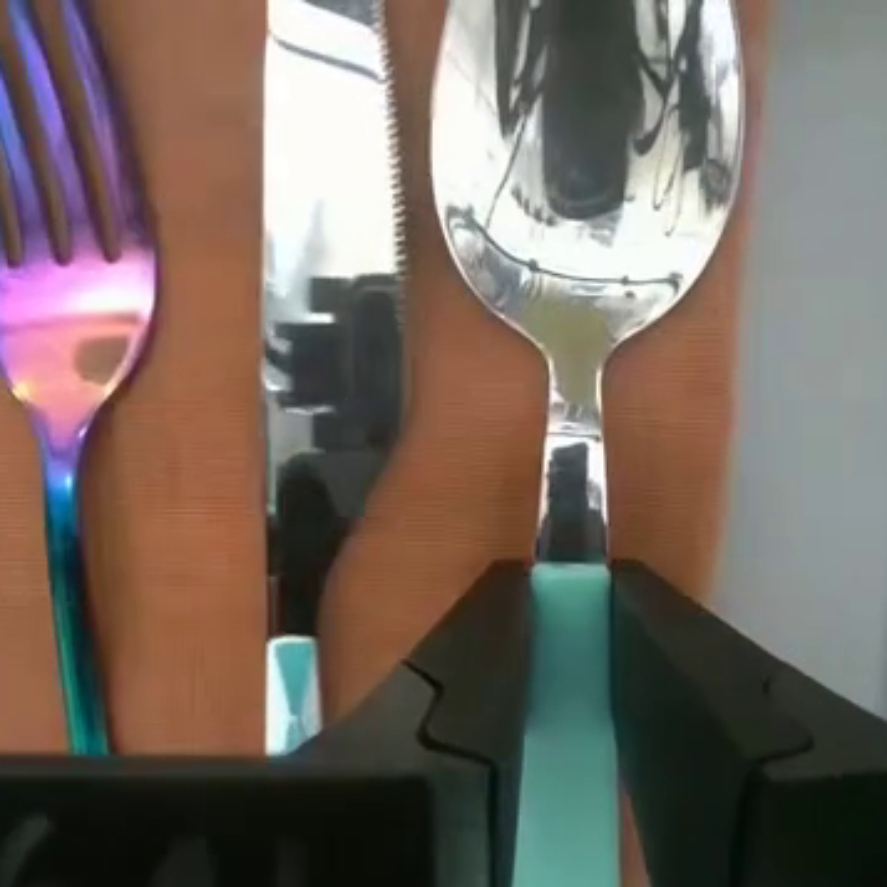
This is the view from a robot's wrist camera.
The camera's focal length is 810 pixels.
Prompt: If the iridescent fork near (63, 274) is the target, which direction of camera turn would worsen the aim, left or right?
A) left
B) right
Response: B) right

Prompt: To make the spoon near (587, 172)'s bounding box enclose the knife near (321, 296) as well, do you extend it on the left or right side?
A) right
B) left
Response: B) left

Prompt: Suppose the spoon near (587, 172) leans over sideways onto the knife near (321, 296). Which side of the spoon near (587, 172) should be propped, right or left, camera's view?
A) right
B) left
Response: B) left

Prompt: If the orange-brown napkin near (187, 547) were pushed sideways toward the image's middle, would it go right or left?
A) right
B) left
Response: A) right

